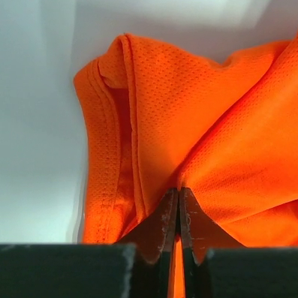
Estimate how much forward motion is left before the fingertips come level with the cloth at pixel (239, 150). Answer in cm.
2.2cm
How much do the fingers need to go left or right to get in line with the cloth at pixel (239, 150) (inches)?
right by 1.3in
